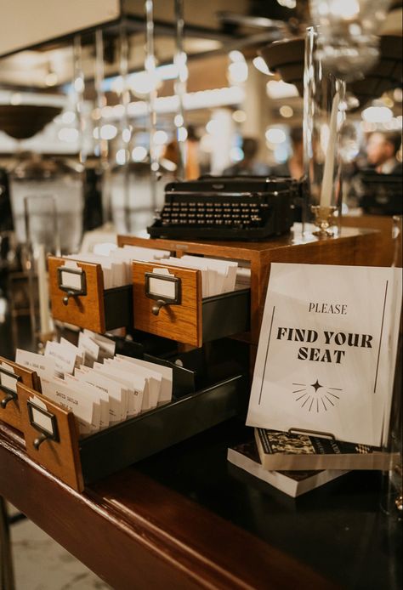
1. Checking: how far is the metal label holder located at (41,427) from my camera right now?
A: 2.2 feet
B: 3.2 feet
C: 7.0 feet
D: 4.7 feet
D
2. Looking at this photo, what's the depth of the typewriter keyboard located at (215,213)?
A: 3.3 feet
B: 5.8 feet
B
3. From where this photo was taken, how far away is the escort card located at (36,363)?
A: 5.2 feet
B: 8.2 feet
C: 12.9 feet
A
